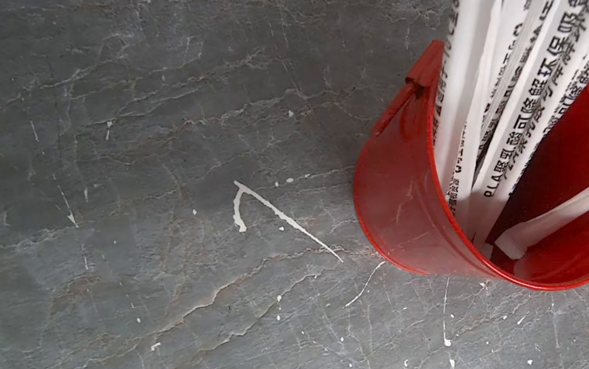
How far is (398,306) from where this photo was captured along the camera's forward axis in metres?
0.236

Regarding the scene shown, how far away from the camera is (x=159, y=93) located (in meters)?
0.243

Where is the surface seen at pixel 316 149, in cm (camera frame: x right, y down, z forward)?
(1.4, -1.8, 24.5)

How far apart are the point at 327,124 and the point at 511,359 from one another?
17.6 cm

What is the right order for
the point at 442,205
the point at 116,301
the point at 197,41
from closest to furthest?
1. the point at 442,205
2. the point at 116,301
3. the point at 197,41

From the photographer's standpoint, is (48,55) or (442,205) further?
(48,55)

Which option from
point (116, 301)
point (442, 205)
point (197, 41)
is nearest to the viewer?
point (442, 205)

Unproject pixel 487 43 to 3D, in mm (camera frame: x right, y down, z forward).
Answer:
(52, -36, 112)

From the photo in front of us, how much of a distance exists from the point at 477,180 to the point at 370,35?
0.433 ft

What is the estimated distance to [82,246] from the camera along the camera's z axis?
0.751 feet

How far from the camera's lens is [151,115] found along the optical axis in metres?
0.241

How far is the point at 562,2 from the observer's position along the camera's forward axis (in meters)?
0.105

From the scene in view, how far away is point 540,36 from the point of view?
112mm

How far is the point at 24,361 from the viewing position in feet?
0.720

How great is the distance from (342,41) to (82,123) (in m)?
0.139

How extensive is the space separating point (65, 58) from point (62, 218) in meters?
0.072

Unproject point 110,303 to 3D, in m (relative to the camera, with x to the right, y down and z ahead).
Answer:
(-0.086, 0.055, 0.226)

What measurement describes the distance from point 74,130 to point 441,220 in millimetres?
184

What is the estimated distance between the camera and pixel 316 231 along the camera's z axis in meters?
0.238

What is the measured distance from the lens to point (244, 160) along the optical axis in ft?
0.791

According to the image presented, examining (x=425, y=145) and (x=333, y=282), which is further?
(x=333, y=282)

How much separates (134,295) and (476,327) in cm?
19.0
